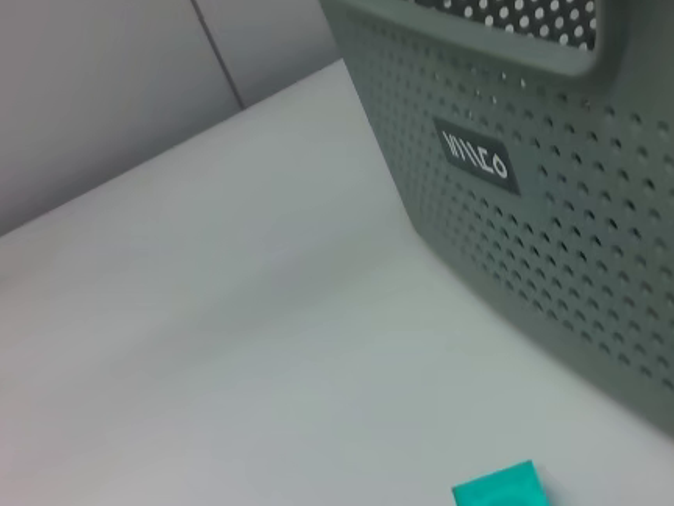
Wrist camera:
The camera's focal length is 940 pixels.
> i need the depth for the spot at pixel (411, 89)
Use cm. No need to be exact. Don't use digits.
thirty-eight centimetres
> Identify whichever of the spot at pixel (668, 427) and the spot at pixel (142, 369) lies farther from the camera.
the spot at pixel (142, 369)
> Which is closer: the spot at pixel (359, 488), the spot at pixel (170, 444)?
the spot at pixel (359, 488)
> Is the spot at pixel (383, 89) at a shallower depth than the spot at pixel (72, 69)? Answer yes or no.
yes
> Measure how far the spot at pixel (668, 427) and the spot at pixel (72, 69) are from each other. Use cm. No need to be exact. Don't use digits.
fifty-six centimetres
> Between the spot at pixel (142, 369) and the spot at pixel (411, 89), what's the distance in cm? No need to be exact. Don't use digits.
twenty-three centimetres
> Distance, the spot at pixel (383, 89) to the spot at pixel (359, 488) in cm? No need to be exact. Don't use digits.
seventeen centimetres
